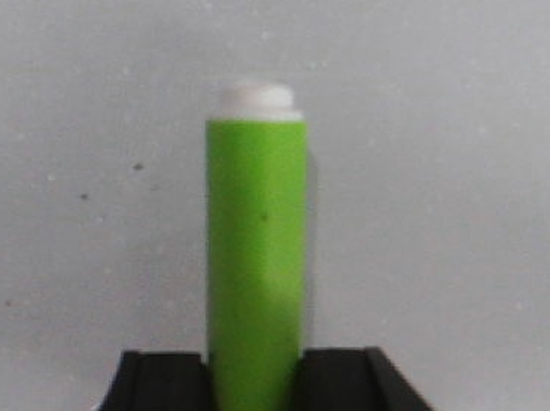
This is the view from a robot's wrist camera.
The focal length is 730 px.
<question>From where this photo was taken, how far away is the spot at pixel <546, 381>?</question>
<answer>124 millimetres</answer>
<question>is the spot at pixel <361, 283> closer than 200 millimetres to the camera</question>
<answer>Yes</answer>
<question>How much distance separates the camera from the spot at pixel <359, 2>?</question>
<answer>118 millimetres</answer>
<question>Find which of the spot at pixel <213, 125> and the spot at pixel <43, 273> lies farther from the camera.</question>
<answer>The spot at pixel <43, 273></answer>
